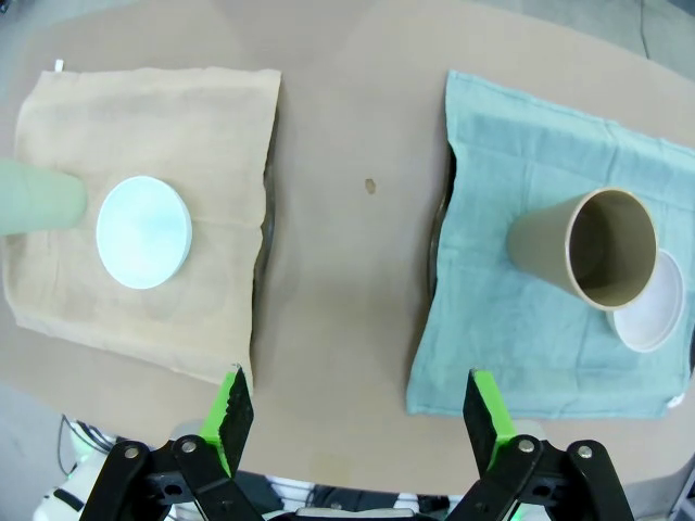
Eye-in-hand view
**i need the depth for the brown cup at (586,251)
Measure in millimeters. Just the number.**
334

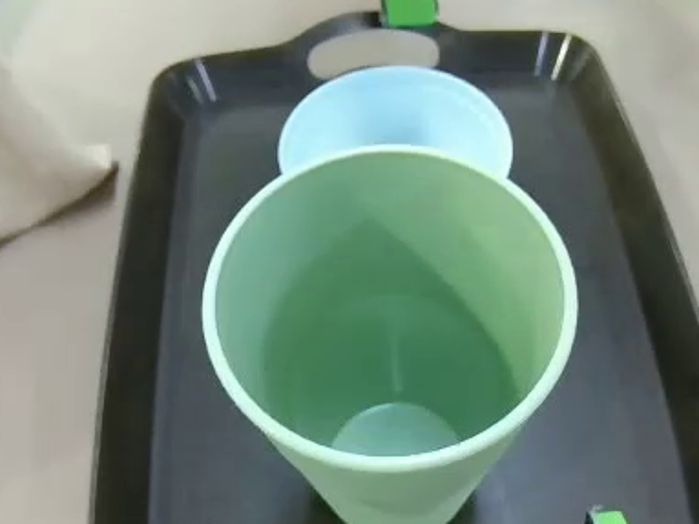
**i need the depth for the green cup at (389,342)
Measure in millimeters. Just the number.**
251

